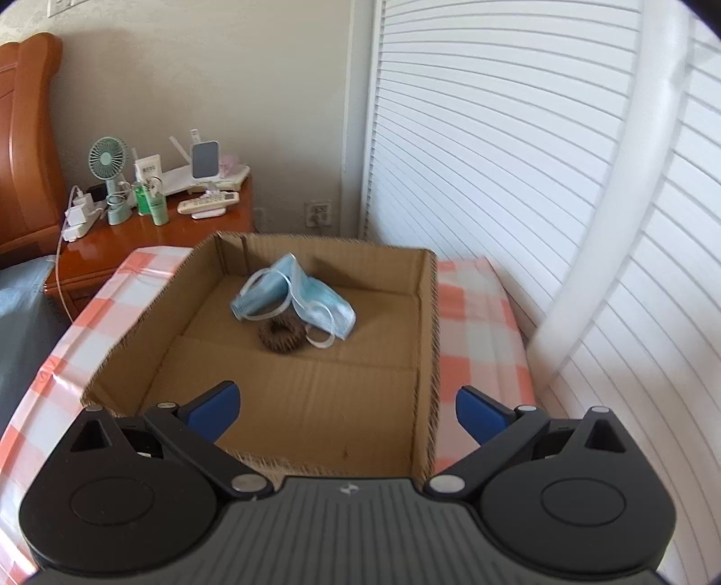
**Question:** On screen, relative to the cardboard box at pixel x=354, y=407, is the light blue face mask up or down?
**Answer:** up

**Question:** Is the brown scrunchie thinner than 0.1 m in width? (Y/N)
**Answer:** Y

